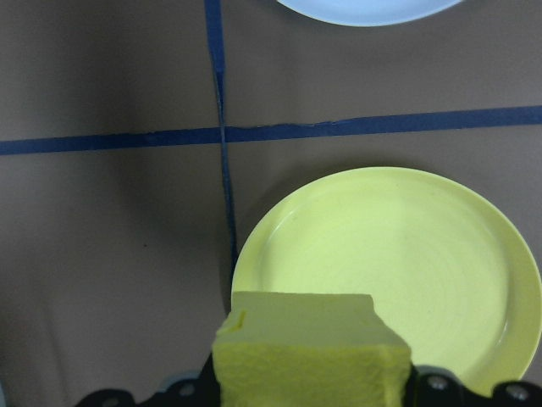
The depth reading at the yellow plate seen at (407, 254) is 25.6 cm.
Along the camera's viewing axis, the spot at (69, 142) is 28.0 cm out.
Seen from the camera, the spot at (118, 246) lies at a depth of 29.4 cm.
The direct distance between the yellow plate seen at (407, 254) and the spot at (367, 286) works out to 3.4 cm.
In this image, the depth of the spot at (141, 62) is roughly 25.4 cm.
